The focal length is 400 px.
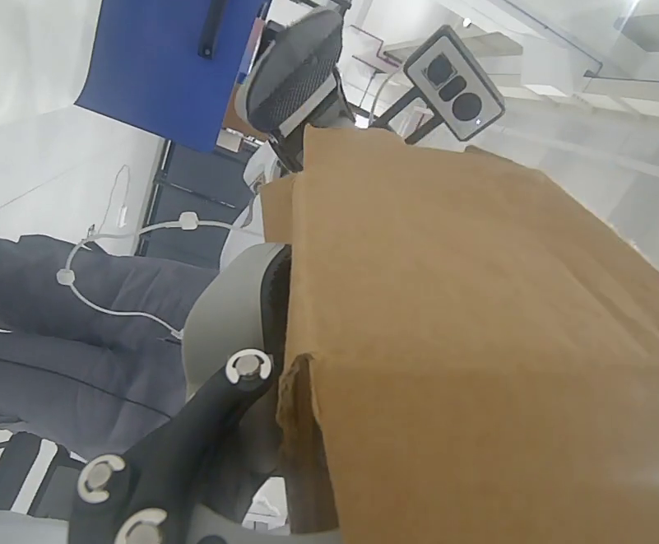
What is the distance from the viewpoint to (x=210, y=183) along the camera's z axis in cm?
459.3

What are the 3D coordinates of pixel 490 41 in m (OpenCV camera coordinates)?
(2.377, -3.395, 5.941)

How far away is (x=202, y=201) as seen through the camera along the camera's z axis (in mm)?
4672

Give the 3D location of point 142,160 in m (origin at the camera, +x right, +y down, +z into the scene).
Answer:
(-1.783, -1.073, 3.647)

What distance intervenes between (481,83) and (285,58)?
14.9cm

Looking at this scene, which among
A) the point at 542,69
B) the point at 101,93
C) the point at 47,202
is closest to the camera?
the point at 101,93

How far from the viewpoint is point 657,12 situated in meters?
4.075

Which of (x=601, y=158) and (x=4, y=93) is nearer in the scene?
(x=4, y=93)

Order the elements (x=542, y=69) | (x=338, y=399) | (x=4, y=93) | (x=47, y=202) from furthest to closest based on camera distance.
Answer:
(x=542, y=69) → (x=47, y=202) → (x=4, y=93) → (x=338, y=399)

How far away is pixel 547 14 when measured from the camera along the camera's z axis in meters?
5.142

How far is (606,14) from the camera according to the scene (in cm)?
457.2

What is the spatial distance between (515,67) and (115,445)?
6.909 meters

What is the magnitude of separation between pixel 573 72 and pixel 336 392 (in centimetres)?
673.3

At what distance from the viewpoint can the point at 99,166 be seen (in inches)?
103.33

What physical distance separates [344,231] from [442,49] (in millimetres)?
209

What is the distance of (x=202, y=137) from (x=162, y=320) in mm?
372

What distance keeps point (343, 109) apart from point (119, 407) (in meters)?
0.711

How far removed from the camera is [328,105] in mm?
208

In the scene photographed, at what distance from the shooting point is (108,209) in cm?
310.0

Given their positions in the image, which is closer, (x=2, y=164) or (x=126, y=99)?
(x=126, y=99)

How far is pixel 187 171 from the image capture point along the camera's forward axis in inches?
173.21

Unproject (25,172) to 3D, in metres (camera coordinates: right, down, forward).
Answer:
(-1.385, -0.457, 1.668)

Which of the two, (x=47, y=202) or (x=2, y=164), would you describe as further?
(x=47, y=202)
